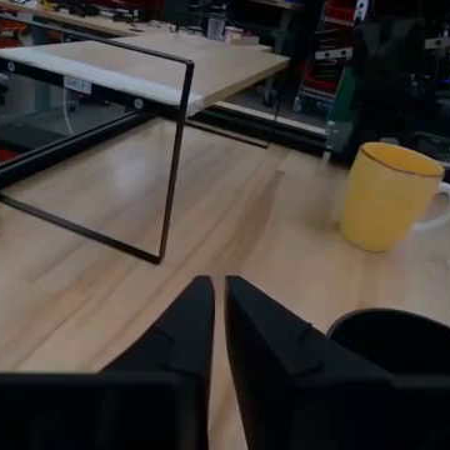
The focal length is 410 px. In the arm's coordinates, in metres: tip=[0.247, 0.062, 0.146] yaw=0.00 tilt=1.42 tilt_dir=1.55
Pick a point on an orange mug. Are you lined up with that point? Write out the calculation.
Orange mug: at (388, 198)
Spot straight below the gripper: below the image
Error right in the image ≈ 0.209 m
Error up in the image ≈ 0.294 m
Image right, in the arm's axes = (cos(yaw), sin(yaw)) = (cos(0.00), sin(0.00)) = (1.000, 0.000)
Image up, in the arm's axes = (-sin(yaw), cos(yaw)) = (0.000, 1.000)
Move = error right × image right + error up × image up = 0.209 × (1.000, 0.000) + 0.294 × (0.000, 1.000) = (0.209, 0.294) m
New position = tip + move = (0.247, 0.062) + (0.209, 0.294) = (0.456, 0.356) m
Length of the move = √(0.209² + 0.294²) = 0.361 m
Lined up (within 0.02 m)? 0.361 ≥ 0.02, so no
